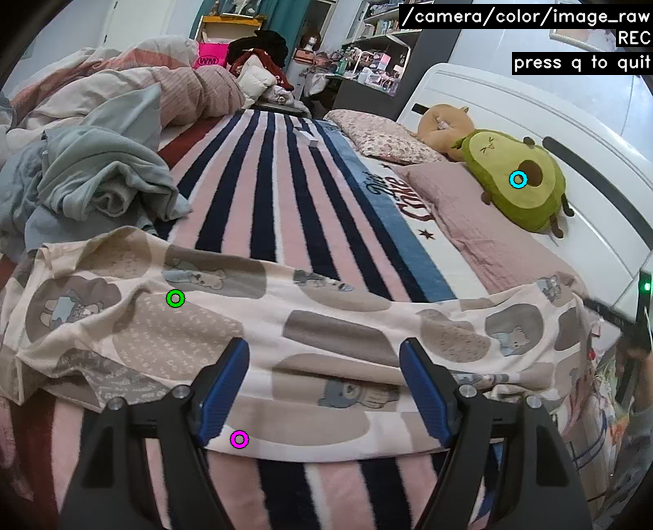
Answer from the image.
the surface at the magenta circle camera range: 131 mm
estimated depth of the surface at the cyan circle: 501 mm
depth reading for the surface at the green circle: 186 mm
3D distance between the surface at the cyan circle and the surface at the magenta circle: 792 mm
